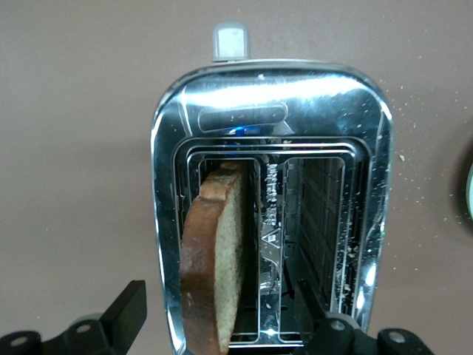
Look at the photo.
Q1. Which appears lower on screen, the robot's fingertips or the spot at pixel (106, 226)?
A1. In the picture, the robot's fingertips appear lower than the spot at pixel (106, 226).

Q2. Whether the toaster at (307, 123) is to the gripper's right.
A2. Yes.

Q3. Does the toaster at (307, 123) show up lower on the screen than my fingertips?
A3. No.

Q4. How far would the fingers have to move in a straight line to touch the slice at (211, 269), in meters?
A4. Approximately 0.030 m.

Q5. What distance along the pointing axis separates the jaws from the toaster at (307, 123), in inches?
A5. Something like 0.2 in.

